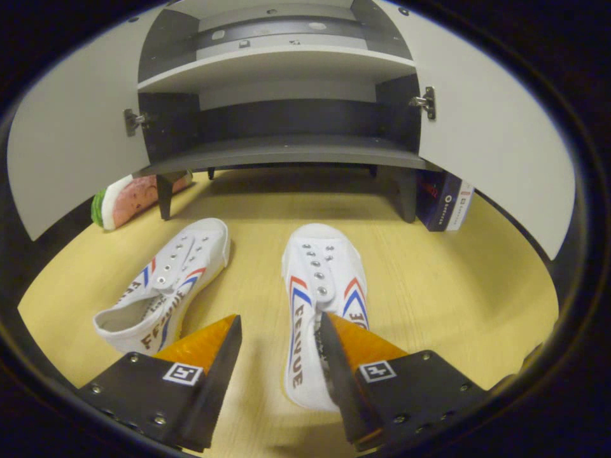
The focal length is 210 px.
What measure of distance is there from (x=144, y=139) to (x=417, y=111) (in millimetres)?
456

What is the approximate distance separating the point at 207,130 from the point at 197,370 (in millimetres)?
572

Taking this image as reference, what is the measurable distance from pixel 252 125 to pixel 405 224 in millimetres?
432

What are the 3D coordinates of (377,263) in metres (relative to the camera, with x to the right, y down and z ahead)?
(0.094, 0.050, 0.249)

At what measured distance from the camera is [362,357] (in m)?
0.082

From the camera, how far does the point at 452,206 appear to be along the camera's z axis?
0.932 ft

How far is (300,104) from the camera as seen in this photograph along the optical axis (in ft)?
1.349

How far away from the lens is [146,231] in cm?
29.1

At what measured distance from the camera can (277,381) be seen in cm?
12.3

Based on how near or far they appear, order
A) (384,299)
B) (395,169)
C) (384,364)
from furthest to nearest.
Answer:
1. (395,169)
2. (384,299)
3. (384,364)

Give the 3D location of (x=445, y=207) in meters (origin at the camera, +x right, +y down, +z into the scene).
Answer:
(0.240, -0.043, 0.285)

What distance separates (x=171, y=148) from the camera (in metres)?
0.323

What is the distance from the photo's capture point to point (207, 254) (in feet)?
0.613

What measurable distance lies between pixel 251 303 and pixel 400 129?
41.8cm

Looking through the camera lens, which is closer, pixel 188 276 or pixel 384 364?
pixel 384 364

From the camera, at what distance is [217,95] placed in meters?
0.379

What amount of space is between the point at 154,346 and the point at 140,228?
30.4 cm

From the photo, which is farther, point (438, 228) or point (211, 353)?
point (438, 228)

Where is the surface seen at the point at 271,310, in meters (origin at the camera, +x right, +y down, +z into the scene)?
(-0.032, 0.092, 0.187)

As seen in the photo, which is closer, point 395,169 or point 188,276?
point 188,276

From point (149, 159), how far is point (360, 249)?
0.388m

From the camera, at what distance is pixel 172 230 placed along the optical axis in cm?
29.4

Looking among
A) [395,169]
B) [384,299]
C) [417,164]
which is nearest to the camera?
[384,299]
